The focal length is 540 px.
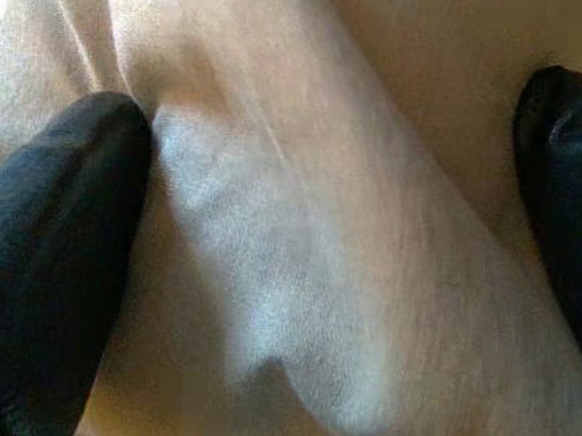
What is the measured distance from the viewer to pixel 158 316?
8.6 cm

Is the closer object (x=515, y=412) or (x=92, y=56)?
(x=515, y=412)

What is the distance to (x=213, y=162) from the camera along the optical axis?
84mm

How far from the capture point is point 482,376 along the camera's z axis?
0.217 ft

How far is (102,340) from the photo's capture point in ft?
0.263

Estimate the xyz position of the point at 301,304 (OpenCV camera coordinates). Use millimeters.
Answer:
(2, 12, 77)

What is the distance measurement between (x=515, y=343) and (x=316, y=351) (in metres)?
0.027

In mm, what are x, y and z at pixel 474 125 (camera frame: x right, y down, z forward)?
(28, -14, 79)

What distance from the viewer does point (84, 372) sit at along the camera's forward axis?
75mm

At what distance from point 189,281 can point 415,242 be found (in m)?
0.036

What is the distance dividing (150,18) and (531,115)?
0.061m

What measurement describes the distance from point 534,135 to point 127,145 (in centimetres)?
6.1

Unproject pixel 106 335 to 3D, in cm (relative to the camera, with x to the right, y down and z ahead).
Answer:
(-2.7, 1.7, 8.2)

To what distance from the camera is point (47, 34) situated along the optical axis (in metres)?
0.090

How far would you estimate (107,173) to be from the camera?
0.241ft

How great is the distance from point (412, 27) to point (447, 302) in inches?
1.58

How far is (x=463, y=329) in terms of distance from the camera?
68 mm

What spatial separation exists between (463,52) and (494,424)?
2.07 inches

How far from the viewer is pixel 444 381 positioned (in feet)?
0.212
